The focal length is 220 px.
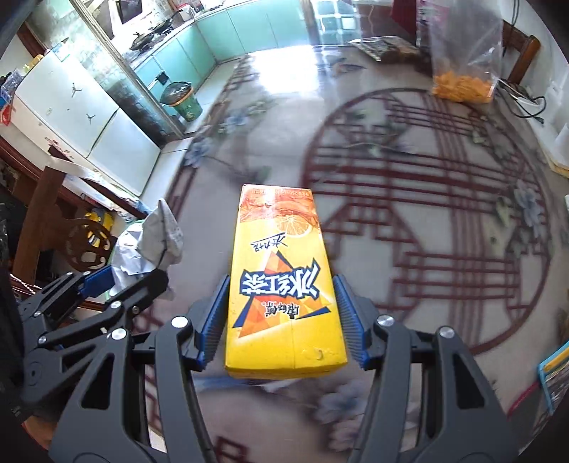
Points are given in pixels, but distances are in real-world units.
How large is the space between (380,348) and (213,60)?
306.5cm

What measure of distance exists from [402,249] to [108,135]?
178.7 cm

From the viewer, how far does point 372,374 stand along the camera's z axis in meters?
0.172

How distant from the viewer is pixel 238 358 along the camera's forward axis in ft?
0.262

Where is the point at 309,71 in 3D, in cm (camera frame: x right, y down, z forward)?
(5.6, -32.4, 38.3)

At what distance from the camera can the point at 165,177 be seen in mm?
1513

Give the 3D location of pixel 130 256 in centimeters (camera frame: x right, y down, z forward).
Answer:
(-11.1, 2.4, 12.9)

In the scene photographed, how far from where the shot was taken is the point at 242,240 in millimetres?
129

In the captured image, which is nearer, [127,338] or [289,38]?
[127,338]

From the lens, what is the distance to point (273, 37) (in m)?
1.794

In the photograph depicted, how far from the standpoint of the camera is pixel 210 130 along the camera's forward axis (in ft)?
1.236

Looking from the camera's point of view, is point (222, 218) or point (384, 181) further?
point (222, 218)

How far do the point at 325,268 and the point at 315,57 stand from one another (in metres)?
0.508

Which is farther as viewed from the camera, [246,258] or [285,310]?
[246,258]

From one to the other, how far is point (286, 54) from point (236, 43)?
2300 mm

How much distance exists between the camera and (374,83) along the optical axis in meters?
0.327

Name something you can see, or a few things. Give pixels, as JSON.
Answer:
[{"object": "white refrigerator", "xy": [71, 110]}]

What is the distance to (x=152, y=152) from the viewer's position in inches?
61.79
